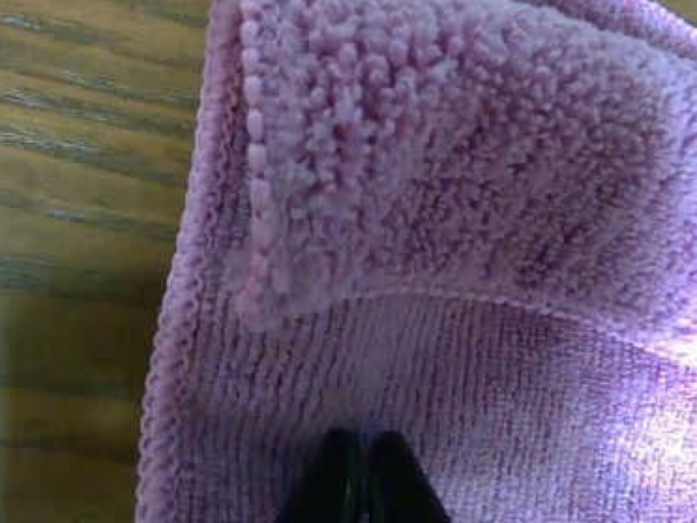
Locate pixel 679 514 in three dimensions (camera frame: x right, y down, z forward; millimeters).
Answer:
(63, 48, 115)

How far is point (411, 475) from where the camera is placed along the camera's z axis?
77 mm

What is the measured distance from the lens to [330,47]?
0.07 metres

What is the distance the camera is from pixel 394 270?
0.291 feet

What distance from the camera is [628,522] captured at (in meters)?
0.11

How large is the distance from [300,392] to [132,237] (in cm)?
3.3

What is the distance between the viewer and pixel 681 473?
114 millimetres

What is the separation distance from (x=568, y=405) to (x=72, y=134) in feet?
0.30

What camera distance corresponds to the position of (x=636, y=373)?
0.357 ft

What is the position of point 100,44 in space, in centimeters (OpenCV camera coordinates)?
(-3.6, -3.1, 8.7)

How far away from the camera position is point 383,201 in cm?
8.3

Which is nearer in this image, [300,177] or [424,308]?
[300,177]

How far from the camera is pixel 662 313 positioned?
106mm

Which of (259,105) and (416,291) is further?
(416,291)

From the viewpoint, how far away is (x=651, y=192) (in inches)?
3.82

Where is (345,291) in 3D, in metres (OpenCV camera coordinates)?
(0.000, 0.004, 0.086)

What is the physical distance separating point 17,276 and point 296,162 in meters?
0.04

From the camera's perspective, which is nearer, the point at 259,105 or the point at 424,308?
the point at 259,105

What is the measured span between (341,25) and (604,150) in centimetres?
4.5

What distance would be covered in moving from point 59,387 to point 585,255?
0.271 ft

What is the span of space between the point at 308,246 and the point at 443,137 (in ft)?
0.08
